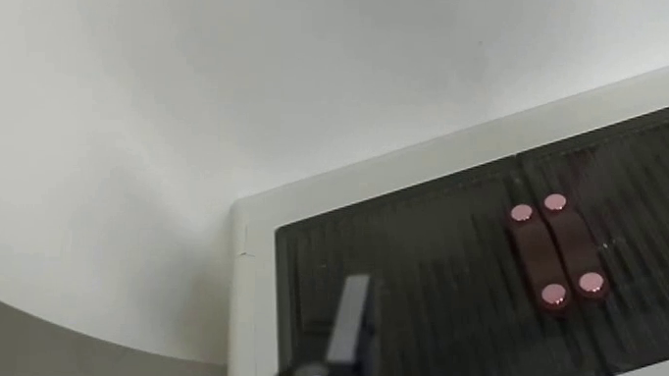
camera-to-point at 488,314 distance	451 millimeters
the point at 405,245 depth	519 millimeters
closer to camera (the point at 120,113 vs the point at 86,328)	the point at 120,113
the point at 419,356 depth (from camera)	450 millimeters
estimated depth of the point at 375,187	569 millimeters
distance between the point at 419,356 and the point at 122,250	300 millimeters
